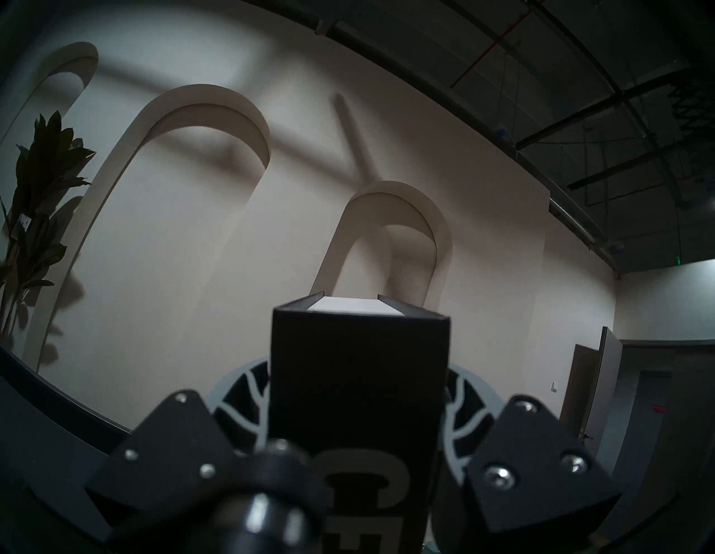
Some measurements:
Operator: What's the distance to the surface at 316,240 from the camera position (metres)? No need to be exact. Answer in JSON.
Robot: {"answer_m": 1.50}
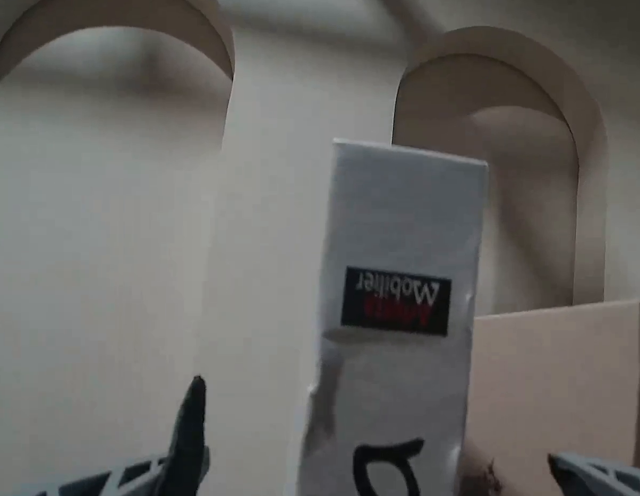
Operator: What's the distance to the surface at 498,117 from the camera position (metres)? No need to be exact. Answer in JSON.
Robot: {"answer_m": 1.91}
